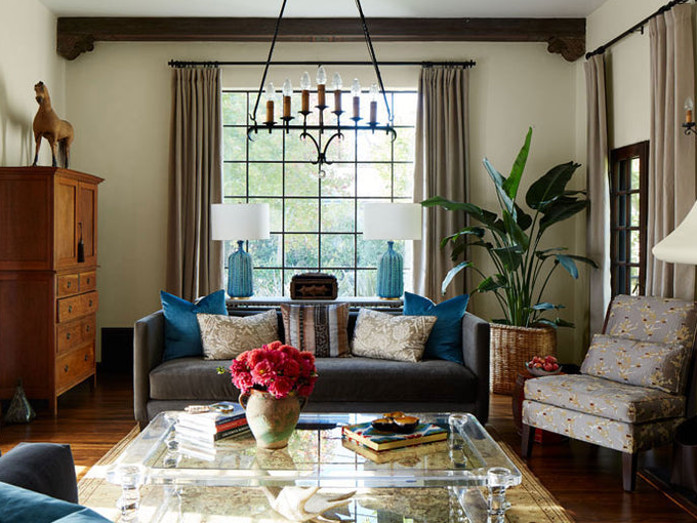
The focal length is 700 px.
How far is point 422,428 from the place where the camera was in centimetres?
309

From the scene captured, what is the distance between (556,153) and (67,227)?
4197 mm

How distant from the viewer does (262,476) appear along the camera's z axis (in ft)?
8.52

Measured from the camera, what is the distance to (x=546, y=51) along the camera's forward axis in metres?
6.40

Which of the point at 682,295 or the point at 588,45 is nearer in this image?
the point at 682,295

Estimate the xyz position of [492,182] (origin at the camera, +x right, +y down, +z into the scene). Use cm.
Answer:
(130, -72, 638)

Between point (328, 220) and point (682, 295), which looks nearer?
point (682, 295)

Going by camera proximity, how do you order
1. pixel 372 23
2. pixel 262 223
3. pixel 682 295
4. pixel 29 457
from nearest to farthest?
pixel 29 457, pixel 682 295, pixel 262 223, pixel 372 23

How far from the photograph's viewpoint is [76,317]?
5.18 meters

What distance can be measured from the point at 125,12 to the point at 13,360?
307cm

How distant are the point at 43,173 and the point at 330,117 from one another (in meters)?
2.58

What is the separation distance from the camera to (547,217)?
576 centimetres

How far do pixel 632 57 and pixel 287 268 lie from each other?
3.33 metres

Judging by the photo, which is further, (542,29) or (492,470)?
(542,29)

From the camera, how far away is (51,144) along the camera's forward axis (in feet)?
17.4

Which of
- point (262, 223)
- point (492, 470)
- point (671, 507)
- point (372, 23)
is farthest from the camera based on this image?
point (372, 23)

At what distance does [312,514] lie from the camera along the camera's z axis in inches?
98.5

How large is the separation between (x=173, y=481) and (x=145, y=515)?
0.17m

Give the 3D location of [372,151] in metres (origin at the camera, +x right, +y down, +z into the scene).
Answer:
(0.22, -1.02, 6.55)

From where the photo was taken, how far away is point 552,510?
10.6ft

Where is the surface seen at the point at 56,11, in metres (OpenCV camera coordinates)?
(-2.49, -2.13, 5.96)

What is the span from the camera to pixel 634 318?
410cm

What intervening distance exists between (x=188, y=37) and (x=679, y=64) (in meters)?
3.94
